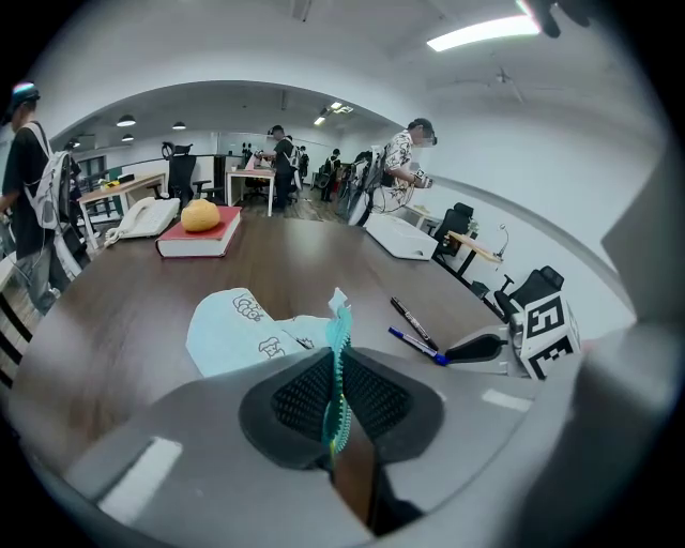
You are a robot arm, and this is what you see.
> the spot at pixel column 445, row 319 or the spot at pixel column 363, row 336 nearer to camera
The spot at pixel column 363, row 336 is closer.
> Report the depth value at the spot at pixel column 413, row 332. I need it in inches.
11.1 inches or so.
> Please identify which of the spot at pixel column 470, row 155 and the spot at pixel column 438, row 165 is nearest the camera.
The spot at pixel column 470, row 155, it seems.
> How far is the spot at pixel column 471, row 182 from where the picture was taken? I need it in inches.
Roughly 78.0 inches from the viewpoint.
